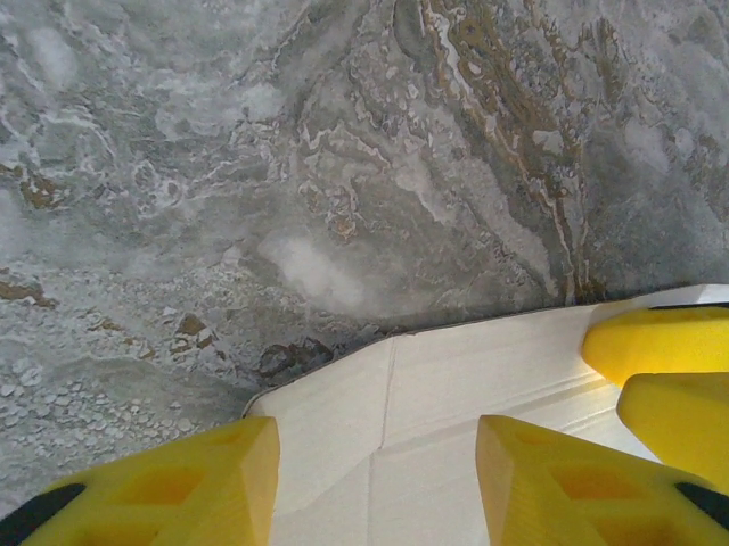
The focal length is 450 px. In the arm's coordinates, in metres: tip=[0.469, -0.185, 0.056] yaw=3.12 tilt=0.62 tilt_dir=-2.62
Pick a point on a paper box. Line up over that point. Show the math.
Paper box: pixel (456, 386)
Where the gripper would land: (312, 388)
Offset right in the picture ~ 0.052 m
Offset up in the picture ~ -0.011 m
Picture right, in the arm's axes = (cos(yaw), sin(yaw)) = (cos(3.12), sin(3.12)) = (-1.000, 0.022)
Picture up, in the arm's axes = (-sin(yaw), cos(yaw)) = (-0.022, -1.000)
Move = offset right * picture right + offset up * picture up = 0.052 * (-1.000, 0.022) + (-0.011) * (-0.022, -1.000) = (-0.052, 0.012) m
Target = tip + move = (0.469, -0.185) + (-0.052, 0.012) = (0.417, -0.173) m
Length of the move = sqrt((-0.052)**2 + 0.012**2) = 0.053 m
Already lined up (within 0.02 m)? 0.053 >= 0.02, so no
